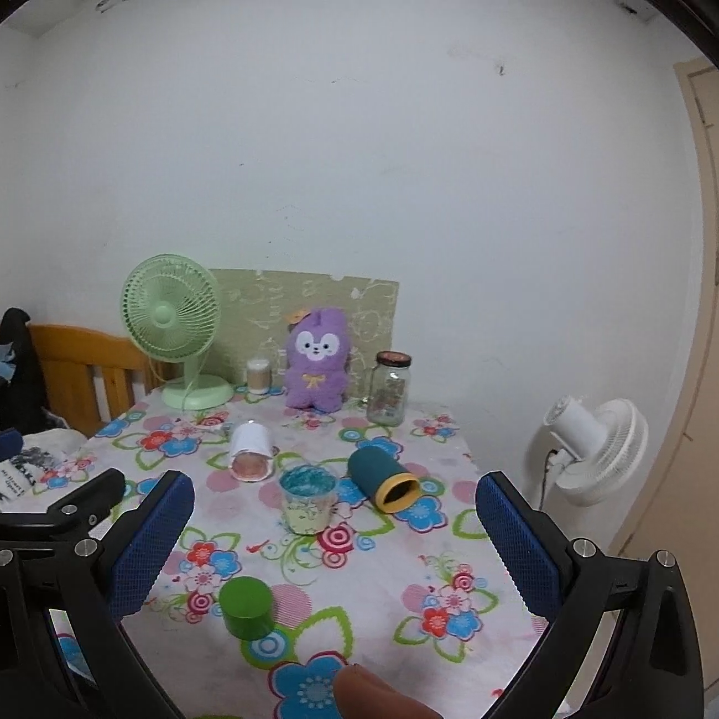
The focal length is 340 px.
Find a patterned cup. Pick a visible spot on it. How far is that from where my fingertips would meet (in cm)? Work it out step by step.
Where the fingertips would meet: pixel (336, 471), depth ≈ 12.9 cm
Patterned cup: pixel (307, 500), depth ≈ 36.7 cm
Ahead = object depth - fingertip depth = 36.7 - 12.9 = 23.8 cm
Right of the fingertips ≈ -3.1 cm
Down from the fingertips ≈ 10.2 cm
Distance = √(ahead² + right² + down²) = √(23.8² + (-3.1)² + 10.2²) = 26.1 cm
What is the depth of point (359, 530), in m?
0.410
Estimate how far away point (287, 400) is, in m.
0.751
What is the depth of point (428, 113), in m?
0.605
